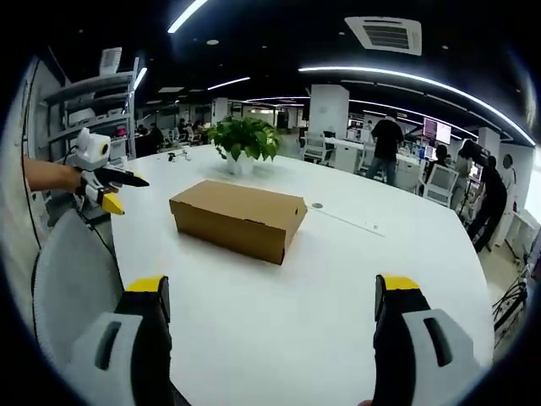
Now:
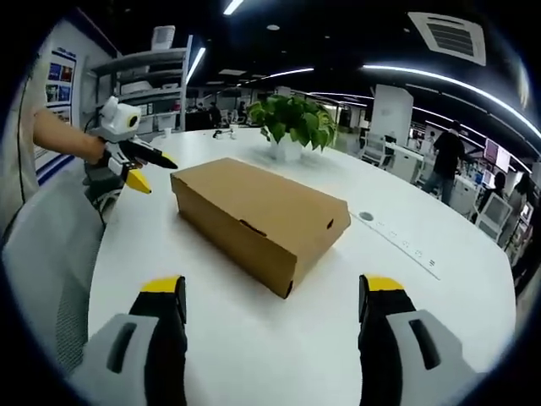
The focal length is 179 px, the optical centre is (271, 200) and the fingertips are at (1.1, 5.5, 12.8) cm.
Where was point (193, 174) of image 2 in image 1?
[189, 197]
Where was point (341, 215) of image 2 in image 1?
[301, 206]
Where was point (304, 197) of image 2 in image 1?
[276, 200]
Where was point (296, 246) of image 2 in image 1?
[283, 225]
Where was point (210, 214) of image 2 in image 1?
[212, 223]
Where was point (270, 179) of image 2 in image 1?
[244, 191]
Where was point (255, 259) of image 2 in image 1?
[256, 242]
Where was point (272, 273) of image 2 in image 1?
[268, 248]
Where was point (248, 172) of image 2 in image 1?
[227, 189]
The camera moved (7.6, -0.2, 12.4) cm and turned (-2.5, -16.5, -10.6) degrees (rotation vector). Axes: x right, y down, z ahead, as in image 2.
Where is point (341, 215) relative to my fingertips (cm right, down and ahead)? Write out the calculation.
In image 1: (301, 206)
Lens distortion: too large to triangulate
Depth ≈ 24.1 cm
Right of the camera ≈ 10.1 cm
Down from the camera ≈ 2.2 cm
Offset = (right, down, depth) - fingertips = (10.1, 2.2, 24.1) - (1.1, 5.5, 12.8) = (9.0, -3.3, 11.3) cm
If I closed now, would that point be between the fingertips? no
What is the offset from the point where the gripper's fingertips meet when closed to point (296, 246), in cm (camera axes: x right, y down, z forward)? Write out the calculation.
In image 1: (283, 225)
Lens distortion: small
Without the rotation = (283, 225) rotated by (2.5, 16.5, 10.6) degrees = (332, 225)
Shift in x = 332 - 296 = 36 px
Pixels from centre = 332 - 271 = 61 px
Depth = (focal length · move right - pixels from centre · move ahead) / shift = (179 · 7.6 - 61 · 12.4) / 36 = (1360.4 - 756.4) / 36 = 604 / 36 = 16.8 cm
Right of the camera ≈ 2.4 cm
Down from the camera ≈ 4.5 cm
Offset = (right, down, depth) - fingertips = (2.4, 4.5, 16.8) - (1.1, 5.5, 12.8) = (1.3, -1.0, 4.0) cm
If I closed now, would that point be between the fingertips? no
